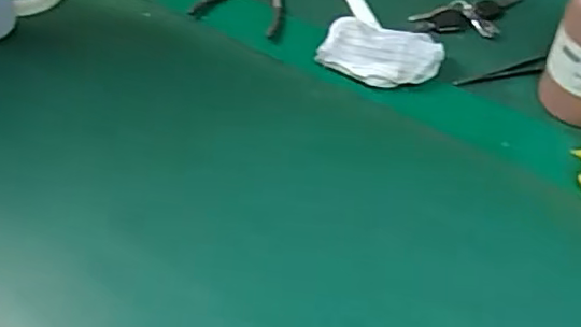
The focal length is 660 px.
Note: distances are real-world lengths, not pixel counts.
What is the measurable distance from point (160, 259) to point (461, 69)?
0.38m

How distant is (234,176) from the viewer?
2.080 feet

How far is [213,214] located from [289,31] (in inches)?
10.03

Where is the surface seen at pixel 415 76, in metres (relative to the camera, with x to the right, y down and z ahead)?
(0.131, -0.091, 0.689)

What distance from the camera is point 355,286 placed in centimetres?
56.0

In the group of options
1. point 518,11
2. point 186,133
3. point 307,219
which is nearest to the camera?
point 307,219

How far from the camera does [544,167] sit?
0.63m

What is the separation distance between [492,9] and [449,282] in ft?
1.25

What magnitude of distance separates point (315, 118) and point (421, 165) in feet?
0.38

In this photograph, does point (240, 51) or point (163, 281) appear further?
point (240, 51)

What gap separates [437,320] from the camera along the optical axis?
0.54 m

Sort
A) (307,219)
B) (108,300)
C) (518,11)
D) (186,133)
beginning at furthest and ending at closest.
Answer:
(518,11), (186,133), (307,219), (108,300)

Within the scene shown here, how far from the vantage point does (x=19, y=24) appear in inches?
29.82

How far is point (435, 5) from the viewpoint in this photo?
0.79 metres

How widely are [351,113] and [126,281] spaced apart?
266 millimetres

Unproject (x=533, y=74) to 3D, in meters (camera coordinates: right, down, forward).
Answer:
(0.266, -0.097, 0.717)

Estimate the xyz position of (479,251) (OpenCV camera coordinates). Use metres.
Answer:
(0.163, 0.075, 0.568)

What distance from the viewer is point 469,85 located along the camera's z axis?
0.71 m

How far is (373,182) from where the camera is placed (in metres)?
0.62

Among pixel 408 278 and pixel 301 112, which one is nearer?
pixel 408 278

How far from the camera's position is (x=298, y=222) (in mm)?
600

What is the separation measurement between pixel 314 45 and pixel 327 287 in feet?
0.95

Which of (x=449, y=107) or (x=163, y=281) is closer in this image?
(x=163, y=281)
